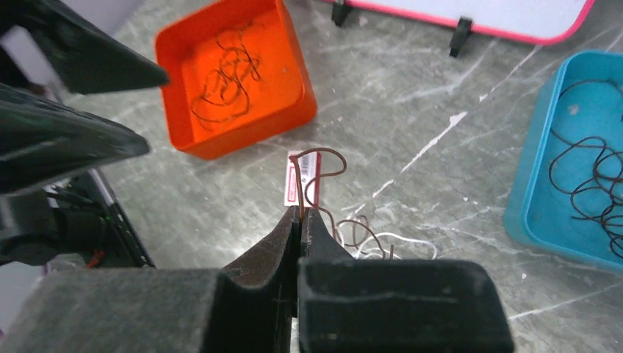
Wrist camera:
which of the surface at x=263, y=67 and the surface at x=117, y=38 does the camera see from farther away Answer: surface at x=117, y=38
which of the surface at x=135, y=73 and the surface at x=234, y=78 does the camera see from farther away Answer: surface at x=234, y=78
which of the surface at x=559, y=20 and the surface at x=377, y=56 does the camera see from farther away Answer: surface at x=377, y=56
What's the range from the camera to the surface at x=296, y=30 (millimetres)? Roughly is fine. Number only. Answer: 443
Estimate the true distance between the surface at x=296, y=30 and the surface at x=377, y=56. (in millimetres) Roughly is fine. Number only. Answer: 123
Find the real distance, not the image one, between the surface at x=117, y=38 and the surface at x=559, y=20. (in millimetres) Roughly is fine. Number only. Answer: 626
